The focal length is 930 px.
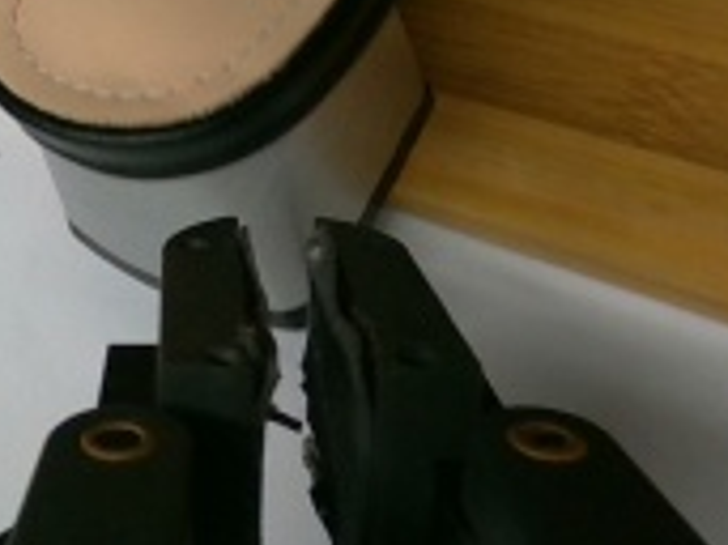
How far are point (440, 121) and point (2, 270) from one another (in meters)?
0.088

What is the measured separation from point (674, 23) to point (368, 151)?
0.066 metres

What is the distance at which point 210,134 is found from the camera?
11.0 cm

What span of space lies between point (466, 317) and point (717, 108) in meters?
0.052

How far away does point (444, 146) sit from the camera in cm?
15.8

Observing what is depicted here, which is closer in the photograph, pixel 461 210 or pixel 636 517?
pixel 636 517

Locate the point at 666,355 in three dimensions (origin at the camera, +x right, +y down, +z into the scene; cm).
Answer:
(4.5, 1.2, 15.1)

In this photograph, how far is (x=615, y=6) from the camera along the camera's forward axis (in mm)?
168

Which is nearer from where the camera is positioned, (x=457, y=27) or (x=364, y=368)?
(x=364, y=368)

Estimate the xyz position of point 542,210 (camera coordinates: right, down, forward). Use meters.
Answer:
(0.027, -0.010, 0.152)

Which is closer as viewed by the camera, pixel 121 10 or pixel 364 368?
pixel 364 368

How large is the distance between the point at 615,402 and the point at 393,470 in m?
0.079

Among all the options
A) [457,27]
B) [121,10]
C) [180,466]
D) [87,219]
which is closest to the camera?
[180,466]

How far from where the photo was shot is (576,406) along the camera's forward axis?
0.492ft

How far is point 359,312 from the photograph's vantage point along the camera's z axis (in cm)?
8.4

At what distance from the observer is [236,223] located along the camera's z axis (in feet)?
0.314

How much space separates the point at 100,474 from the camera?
0.065 meters

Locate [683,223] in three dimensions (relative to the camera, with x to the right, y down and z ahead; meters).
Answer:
(0.046, -0.007, 0.148)

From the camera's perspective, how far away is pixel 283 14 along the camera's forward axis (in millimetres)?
114

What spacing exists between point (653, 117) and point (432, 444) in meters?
0.099

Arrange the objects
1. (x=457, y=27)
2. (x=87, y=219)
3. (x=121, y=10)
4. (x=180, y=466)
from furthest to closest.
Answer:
(x=457, y=27), (x=87, y=219), (x=121, y=10), (x=180, y=466)

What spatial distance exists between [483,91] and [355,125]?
4.3 cm

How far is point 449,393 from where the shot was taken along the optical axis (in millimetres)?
78
